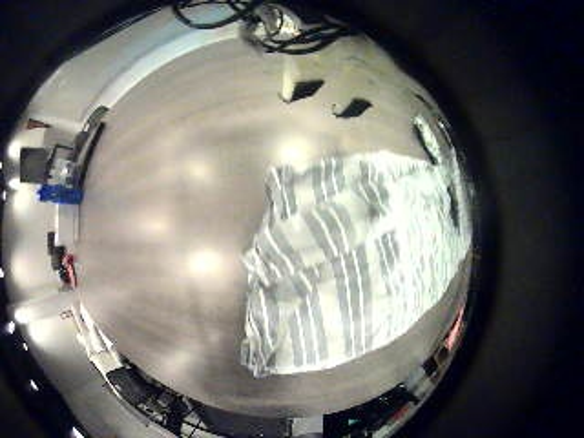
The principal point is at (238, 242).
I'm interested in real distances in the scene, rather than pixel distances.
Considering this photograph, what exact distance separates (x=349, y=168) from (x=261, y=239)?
0.12 metres

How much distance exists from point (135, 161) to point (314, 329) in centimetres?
40.5

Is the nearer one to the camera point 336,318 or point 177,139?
point 336,318

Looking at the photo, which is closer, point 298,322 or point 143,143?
point 298,322

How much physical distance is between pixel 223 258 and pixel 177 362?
0.25 metres

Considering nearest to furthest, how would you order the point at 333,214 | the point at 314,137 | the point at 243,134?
the point at 333,214 < the point at 314,137 < the point at 243,134

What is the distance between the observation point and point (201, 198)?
0.559ft

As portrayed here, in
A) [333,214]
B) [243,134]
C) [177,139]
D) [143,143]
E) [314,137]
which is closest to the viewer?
[333,214]

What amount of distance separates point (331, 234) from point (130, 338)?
48.0cm

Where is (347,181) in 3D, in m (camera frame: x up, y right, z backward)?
(0.063, 0.112, -0.108)

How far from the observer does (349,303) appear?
0.11 m

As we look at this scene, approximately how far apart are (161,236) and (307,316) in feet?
0.73

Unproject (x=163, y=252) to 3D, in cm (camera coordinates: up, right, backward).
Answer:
(-1.5, -11.4, -19.3)

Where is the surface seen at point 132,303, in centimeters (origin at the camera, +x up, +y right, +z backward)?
(-13.1, -22.6, -23.1)

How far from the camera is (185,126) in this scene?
0.574 feet

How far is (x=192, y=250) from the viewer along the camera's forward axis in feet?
0.58

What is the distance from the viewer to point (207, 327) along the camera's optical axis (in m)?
0.18

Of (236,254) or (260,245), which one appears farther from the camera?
(236,254)

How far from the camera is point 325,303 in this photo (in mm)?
120

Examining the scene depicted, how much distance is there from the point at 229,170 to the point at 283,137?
80mm

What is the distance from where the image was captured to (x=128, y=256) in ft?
0.73

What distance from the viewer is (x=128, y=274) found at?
227 mm

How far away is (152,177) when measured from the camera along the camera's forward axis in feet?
0.65
